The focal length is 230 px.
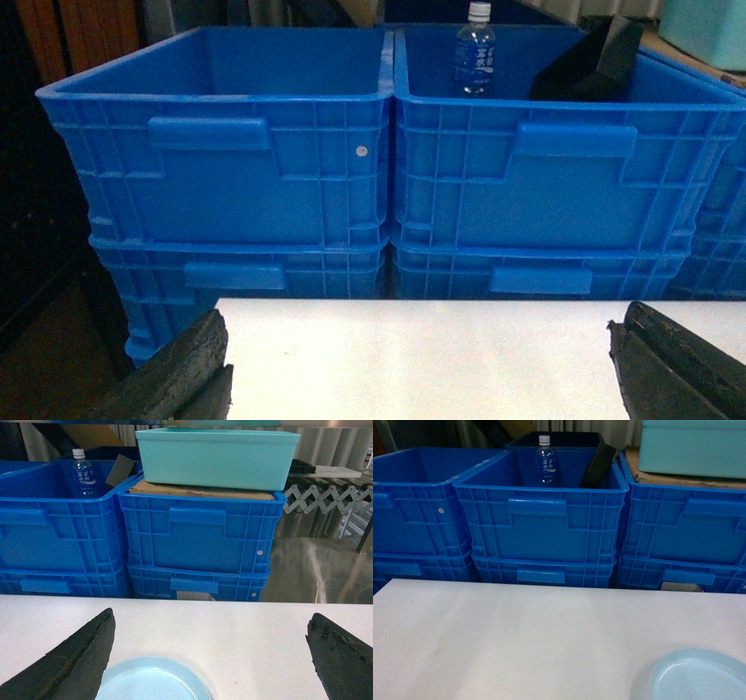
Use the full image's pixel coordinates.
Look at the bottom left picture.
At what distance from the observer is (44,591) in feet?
1.63

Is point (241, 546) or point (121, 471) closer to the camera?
point (241, 546)

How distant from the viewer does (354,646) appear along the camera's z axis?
7.8 cm

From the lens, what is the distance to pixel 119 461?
58.3 centimetres

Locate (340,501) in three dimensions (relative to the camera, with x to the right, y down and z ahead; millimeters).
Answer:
(758, -324, 1178)

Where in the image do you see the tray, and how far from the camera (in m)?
(152, 680), 0.336 m

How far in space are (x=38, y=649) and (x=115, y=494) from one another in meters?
0.30

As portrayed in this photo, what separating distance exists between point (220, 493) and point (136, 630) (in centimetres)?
31.0

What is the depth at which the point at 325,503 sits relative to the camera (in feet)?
3.99

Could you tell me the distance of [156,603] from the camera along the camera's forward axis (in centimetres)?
48.7

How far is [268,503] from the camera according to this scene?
41.4cm

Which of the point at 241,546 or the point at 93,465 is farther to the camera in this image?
the point at 93,465

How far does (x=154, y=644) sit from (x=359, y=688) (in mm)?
360

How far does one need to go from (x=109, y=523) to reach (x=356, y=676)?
0.44m

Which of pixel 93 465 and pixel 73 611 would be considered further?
pixel 93 465

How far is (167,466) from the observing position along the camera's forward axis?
478 mm

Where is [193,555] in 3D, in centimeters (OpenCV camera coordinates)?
(0.5, -2.2, 48.6)

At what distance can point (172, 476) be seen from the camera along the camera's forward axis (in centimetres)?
48.7
